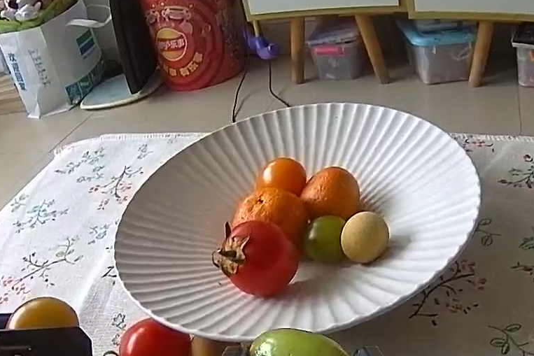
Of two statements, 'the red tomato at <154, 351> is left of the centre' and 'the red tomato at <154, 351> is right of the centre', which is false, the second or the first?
the second
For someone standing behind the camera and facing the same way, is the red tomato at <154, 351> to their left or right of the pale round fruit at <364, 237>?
left
